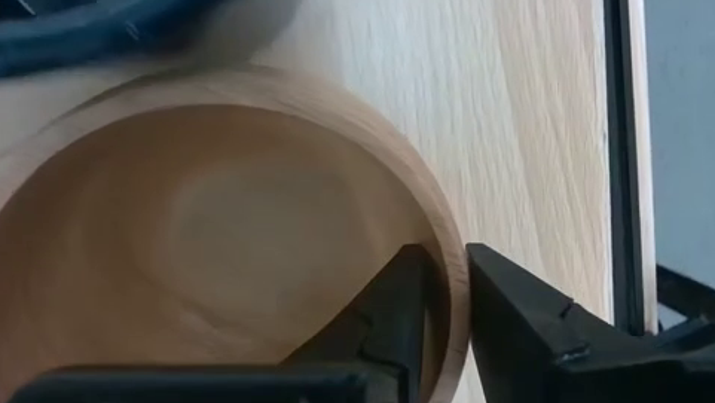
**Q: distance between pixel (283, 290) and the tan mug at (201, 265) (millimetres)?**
23 millimeters

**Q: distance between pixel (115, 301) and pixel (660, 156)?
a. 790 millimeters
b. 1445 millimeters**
b

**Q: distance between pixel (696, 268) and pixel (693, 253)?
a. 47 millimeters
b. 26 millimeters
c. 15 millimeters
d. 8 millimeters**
a

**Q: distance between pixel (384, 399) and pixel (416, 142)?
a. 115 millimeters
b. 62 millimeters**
a

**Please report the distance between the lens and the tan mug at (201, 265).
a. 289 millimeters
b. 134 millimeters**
b

